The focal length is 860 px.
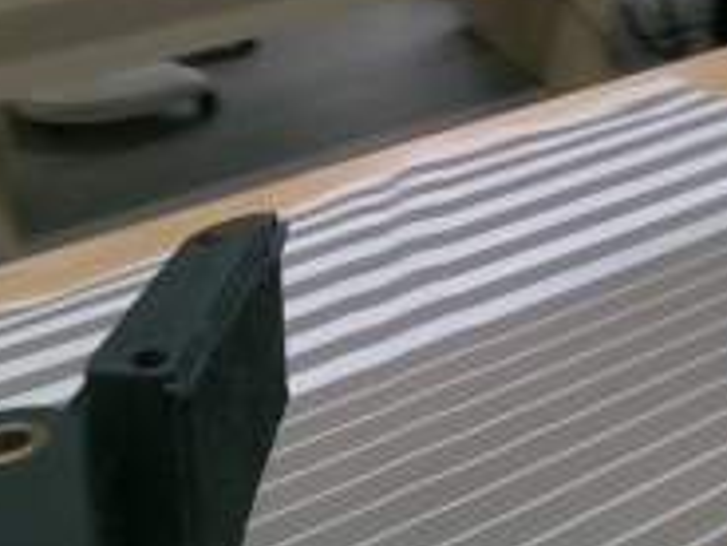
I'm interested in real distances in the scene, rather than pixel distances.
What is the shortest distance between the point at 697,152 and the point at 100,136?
1691 millimetres

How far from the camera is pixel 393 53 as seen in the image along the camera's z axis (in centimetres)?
211.6

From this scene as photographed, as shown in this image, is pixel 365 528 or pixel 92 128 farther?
pixel 92 128

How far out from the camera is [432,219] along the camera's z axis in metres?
0.424

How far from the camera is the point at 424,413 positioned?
0.324 metres

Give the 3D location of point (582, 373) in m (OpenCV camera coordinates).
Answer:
(0.085, 0.039, 0.329)

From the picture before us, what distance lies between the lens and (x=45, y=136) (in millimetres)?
1970

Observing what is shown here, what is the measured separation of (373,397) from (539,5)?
5.138 ft

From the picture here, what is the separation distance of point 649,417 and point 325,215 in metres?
0.204

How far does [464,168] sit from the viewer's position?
1.521ft

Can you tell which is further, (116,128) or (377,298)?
(116,128)

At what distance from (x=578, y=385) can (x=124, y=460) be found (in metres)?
0.269

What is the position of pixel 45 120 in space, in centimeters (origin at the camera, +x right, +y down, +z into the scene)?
(-73.1, -35.4, 202.4)

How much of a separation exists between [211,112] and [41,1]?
0.678 metres

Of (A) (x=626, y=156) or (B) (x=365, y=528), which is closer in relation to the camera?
(B) (x=365, y=528)

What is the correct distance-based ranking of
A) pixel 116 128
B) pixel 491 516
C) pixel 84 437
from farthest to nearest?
pixel 116 128, pixel 491 516, pixel 84 437

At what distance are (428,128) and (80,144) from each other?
0.765m

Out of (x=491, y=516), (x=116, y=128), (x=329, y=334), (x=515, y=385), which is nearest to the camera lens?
(x=491, y=516)

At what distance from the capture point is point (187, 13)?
138.8cm

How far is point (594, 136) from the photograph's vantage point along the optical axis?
1.553ft

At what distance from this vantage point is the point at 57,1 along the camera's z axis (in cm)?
131.0

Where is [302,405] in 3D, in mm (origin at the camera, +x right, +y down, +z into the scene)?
(-23, 51, 339)

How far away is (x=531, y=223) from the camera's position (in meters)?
0.413
